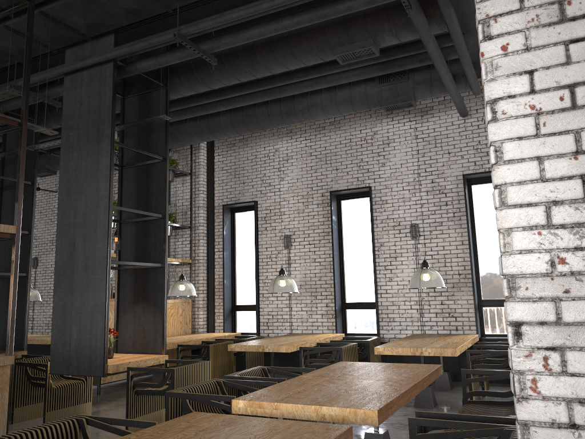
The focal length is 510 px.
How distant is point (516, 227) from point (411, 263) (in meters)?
7.38

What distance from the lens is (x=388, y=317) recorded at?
8.78 m

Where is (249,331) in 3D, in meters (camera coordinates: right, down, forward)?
(-0.86, 2.49, 10.29)

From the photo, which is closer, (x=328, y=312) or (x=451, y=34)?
(x=451, y=34)

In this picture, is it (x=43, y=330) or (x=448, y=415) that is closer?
(x=448, y=415)

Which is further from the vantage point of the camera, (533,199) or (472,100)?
(472,100)

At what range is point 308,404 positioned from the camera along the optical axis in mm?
3128

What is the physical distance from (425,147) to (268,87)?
308cm

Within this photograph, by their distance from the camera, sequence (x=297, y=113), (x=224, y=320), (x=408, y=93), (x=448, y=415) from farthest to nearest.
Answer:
1. (x=224, y=320)
2. (x=297, y=113)
3. (x=408, y=93)
4. (x=448, y=415)

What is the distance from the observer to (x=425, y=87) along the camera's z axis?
291 inches

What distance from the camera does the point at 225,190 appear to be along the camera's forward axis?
1067cm

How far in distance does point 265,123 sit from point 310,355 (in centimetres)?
426

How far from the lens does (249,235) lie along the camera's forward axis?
34.8ft

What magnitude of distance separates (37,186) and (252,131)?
7.56 metres

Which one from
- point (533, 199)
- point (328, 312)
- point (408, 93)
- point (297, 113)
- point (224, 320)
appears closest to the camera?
point (533, 199)

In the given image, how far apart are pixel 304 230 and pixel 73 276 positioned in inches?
189

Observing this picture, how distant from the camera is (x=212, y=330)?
1031 centimetres

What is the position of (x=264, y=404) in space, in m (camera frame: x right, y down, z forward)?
(-0.18, 1.26, 3.25)

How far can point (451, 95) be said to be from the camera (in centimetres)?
747

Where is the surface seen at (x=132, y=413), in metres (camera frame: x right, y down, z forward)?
(-1.71, 2.19, 5.42)

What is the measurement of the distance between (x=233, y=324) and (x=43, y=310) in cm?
549

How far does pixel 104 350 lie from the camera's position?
5425 mm

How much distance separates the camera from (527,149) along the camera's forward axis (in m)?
1.53
